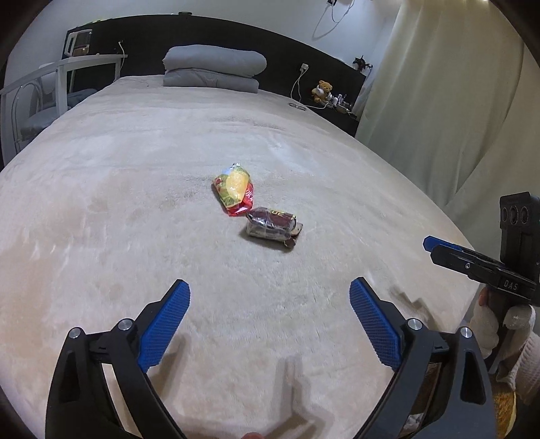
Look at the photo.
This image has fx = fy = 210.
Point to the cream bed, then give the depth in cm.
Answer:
[134, 202], 21.1 cm
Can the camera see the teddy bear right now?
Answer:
Yes.
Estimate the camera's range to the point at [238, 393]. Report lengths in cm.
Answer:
12.3 cm.
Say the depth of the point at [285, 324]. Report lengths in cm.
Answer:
17.9 cm.
